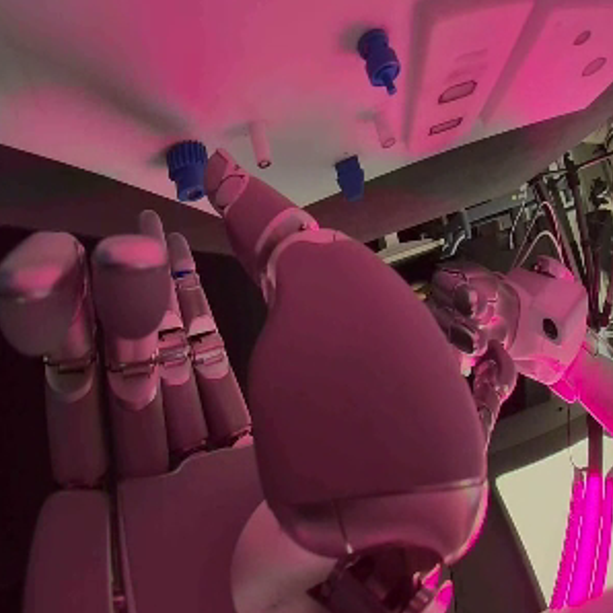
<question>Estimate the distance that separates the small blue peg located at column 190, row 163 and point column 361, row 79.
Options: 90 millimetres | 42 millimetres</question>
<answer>90 millimetres</answer>
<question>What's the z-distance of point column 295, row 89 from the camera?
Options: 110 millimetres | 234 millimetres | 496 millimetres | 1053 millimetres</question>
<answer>110 millimetres</answer>
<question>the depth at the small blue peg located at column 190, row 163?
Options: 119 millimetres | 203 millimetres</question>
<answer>119 millimetres</answer>
